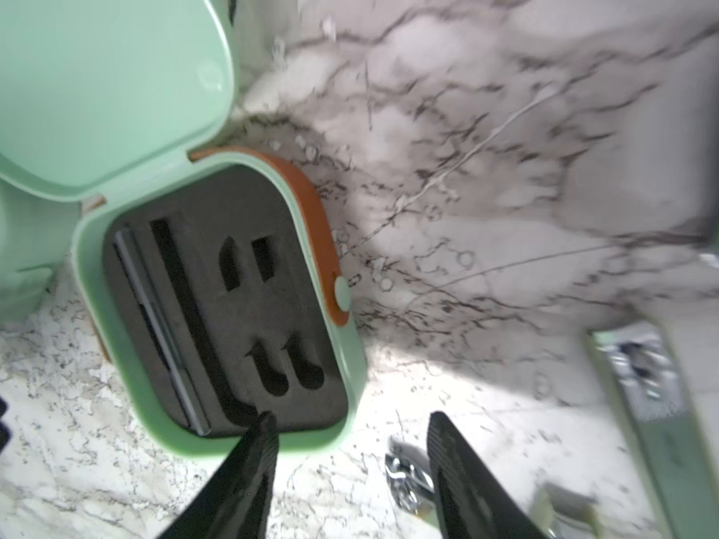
The scene depth at the spot at (428, 462) is 12.9 cm.
In the comparison between the spot at (628, 168) and the loose clipper at (404, 470), the closer to the camera is the spot at (628, 168).
Between the spot at (665, 393) and the spot at (227, 406), the one that comes first in depth is the spot at (665, 393).
distance from the spot at (597, 299) to the loose clipper at (404, 470) is roughly 9.7 cm
Along the camera's viewing axis, the spot at (414, 49) is 9.4 cm out.
The camera sees the spot at (597, 299) at a depth of 9.9 cm.
The camera sees the spot at (605, 382) at a depth of 10.3 cm.
